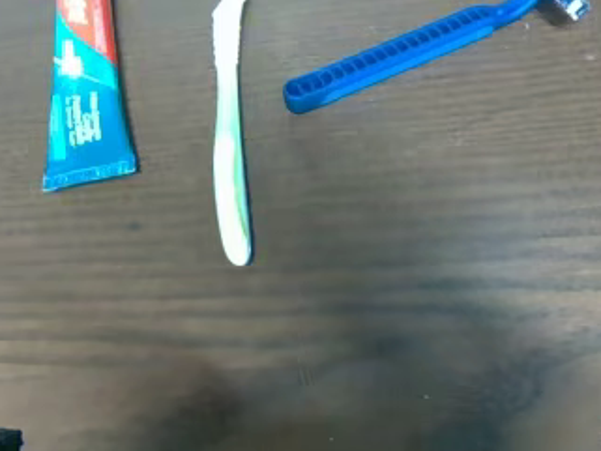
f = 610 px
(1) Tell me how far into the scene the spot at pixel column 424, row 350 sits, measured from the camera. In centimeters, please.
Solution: I'd estimate 17.9 cm.
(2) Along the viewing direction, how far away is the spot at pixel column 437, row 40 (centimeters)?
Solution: Approximately 22.9 cm.
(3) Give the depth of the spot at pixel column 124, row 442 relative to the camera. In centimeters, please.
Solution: 17.7 cm, roughly.
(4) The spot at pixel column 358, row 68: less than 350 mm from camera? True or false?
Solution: true
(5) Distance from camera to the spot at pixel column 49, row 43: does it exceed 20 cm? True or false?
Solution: true
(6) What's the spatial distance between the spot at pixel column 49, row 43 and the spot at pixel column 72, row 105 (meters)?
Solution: I get 0.051 m.
